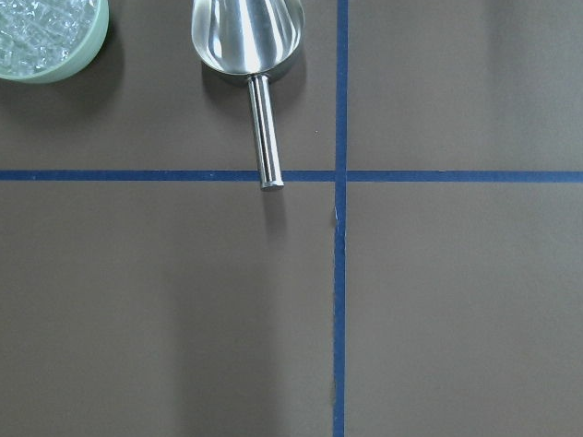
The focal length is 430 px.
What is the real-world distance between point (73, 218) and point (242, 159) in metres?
0.17

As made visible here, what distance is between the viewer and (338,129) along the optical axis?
0.39 m

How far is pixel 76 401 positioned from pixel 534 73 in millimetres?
511

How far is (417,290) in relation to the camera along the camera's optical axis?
0.38m

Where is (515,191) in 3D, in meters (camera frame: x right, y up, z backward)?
(0.199, 0.024, -0.378)

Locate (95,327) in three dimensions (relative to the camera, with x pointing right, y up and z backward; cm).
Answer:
(-17.9, -10.0, -39.0)

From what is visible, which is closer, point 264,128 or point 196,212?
point 264,128

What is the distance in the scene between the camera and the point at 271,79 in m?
0.36

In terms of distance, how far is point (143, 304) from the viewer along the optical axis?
0.39 m

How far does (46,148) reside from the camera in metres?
0.40

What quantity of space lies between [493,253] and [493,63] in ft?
0.57

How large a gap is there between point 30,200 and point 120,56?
0.522 feet

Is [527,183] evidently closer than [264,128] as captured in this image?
No

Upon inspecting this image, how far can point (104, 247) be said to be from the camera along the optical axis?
39.4cm

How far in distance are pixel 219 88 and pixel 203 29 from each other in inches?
2.07

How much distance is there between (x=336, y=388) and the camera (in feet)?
1.24

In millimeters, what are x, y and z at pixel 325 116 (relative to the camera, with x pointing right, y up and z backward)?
(31, 93, -390)

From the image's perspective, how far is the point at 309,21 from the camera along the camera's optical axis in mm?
395

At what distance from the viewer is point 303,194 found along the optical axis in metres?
0.39

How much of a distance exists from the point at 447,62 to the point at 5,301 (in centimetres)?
46.3

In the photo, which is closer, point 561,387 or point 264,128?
point 264,128
